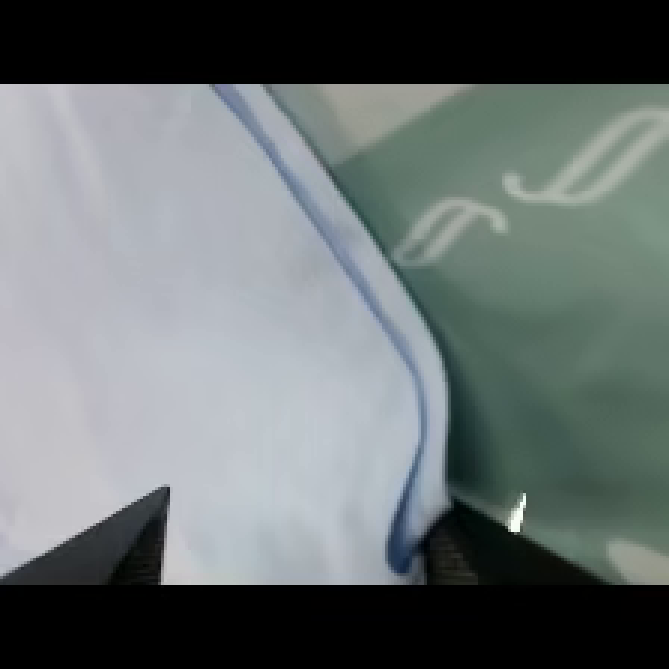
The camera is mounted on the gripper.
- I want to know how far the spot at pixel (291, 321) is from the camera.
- 18.2 cm
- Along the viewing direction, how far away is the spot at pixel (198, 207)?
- 17.9 cm
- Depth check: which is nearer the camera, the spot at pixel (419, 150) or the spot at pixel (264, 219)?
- the spot at pixel (419, 150)
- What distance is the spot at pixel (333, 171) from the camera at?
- 14.8 cm
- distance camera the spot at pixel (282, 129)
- 15.1 cm
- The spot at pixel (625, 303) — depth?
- 12.5 cm
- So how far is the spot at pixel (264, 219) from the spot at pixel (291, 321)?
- 2.8 cm
